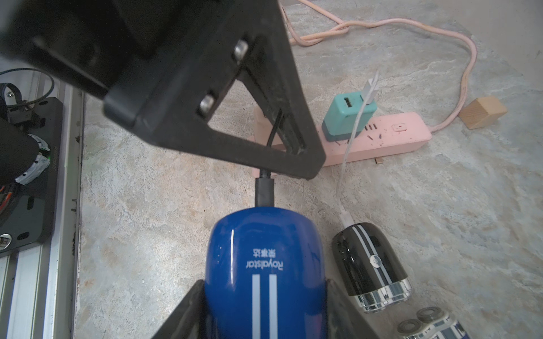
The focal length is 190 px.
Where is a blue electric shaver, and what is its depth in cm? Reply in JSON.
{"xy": [265, 263], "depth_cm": 7.5}
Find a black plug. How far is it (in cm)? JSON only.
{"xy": [265, 190], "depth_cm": 9.6}
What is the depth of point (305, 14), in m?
0.401
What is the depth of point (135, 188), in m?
0.234
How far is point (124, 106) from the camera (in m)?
0.066
